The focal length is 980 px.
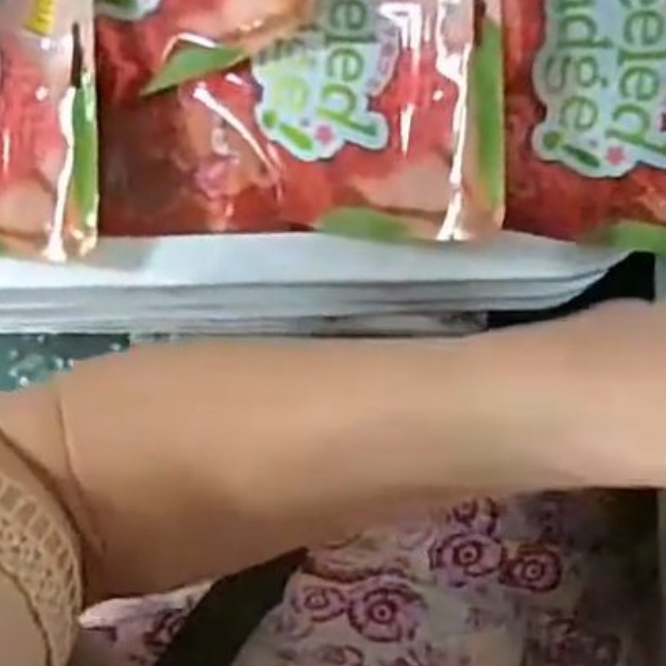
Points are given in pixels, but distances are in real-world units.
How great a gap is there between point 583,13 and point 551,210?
7.1 cm

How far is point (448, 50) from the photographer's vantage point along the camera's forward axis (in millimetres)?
354

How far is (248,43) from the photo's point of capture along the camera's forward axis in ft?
1.22

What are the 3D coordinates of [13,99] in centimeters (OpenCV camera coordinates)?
(-12.4, -9.0, 39.2)

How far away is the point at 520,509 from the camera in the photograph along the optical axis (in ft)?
1.48

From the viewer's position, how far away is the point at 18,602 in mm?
209

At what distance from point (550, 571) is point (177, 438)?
0.25 m

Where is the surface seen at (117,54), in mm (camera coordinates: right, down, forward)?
(-85, -109, 398)

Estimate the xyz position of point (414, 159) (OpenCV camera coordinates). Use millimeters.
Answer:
(30, -63, 363)

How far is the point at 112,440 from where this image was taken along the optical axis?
263mm

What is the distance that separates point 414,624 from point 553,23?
0.789ft

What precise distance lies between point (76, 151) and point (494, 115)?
0.16 meters

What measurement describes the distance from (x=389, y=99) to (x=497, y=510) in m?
0.20

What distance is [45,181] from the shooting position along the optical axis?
38.6 cm

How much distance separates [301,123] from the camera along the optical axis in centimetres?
37.2

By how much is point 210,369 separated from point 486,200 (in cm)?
13.4

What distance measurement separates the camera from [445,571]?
0.42 m

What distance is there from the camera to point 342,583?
0.39 m
